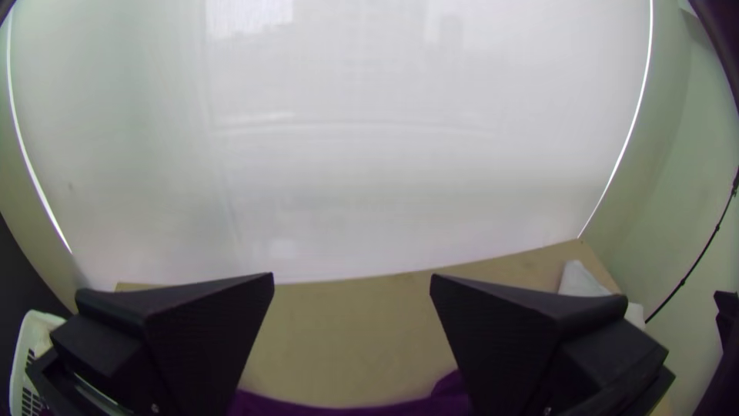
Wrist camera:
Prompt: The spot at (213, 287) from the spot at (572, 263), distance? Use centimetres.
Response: 64.6 centimetres

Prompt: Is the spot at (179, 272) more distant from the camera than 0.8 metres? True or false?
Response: false

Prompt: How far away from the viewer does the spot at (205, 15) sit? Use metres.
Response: 0.260 metres

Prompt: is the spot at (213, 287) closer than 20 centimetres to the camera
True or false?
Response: true

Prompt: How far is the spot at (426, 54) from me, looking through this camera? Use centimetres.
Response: 35.5 centimetres

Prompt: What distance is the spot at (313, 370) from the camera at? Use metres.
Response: 0.331 metres

